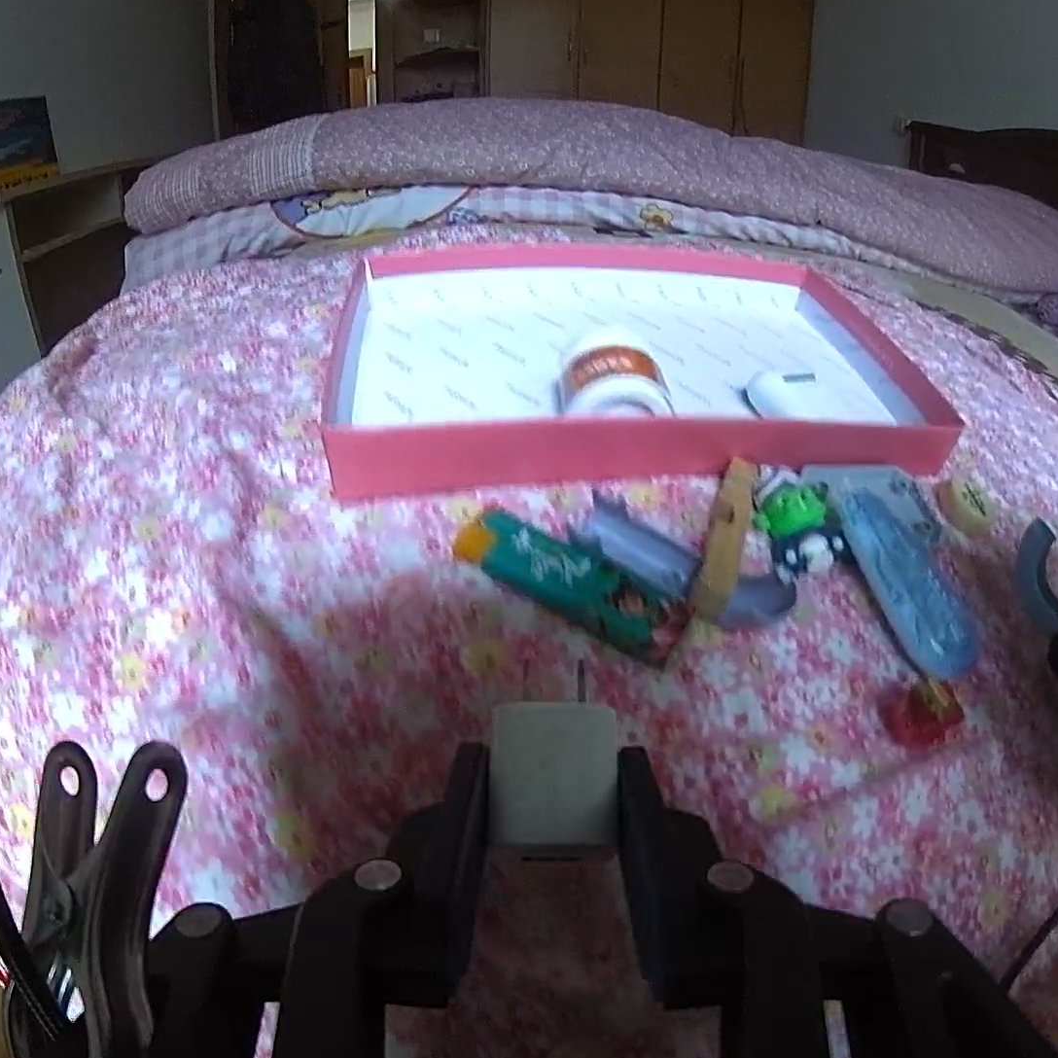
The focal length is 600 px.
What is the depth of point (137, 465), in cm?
21.3
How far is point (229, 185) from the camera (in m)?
0.566
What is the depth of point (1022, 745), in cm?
16.0
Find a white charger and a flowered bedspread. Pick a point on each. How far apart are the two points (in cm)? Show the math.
White charger: at (552, 772), depth ≈ 10.7 cm
Flowered bedspread: at (182, 547), depth ≈ 18.3 cm
Difference in the image plane ≈ 14.0 cm
Depth difference = 18.3 − 10.7 = 7.6 cm
Distance = √(difference in the image plane² + depth difference²) = √(14.0² + 7.6²) = 15.9 cm
